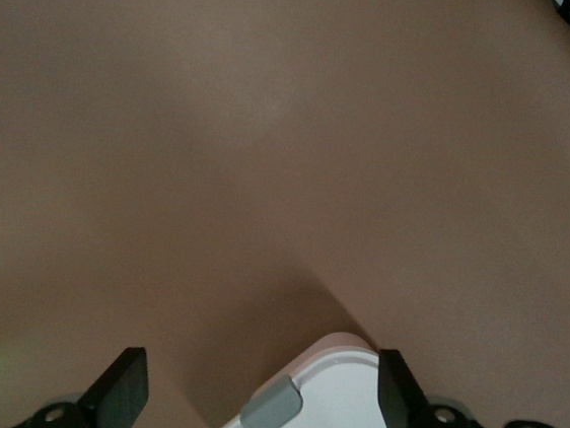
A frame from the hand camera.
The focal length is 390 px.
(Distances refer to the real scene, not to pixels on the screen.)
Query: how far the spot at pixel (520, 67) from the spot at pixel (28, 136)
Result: 67.0 cm
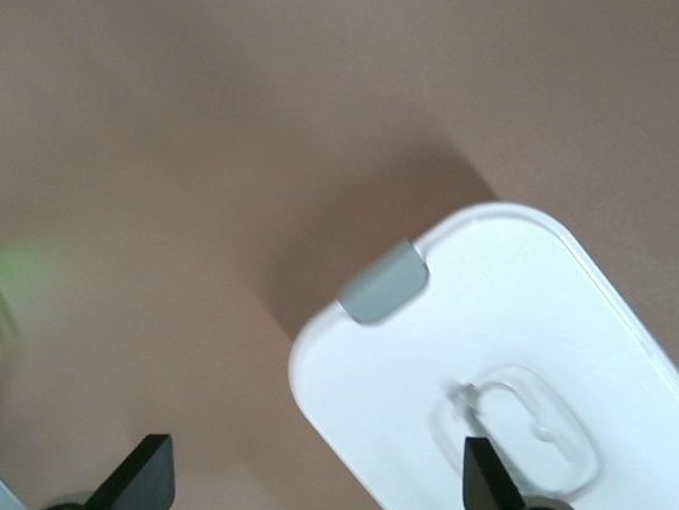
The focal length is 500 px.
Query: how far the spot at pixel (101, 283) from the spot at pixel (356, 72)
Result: 35.9 cm
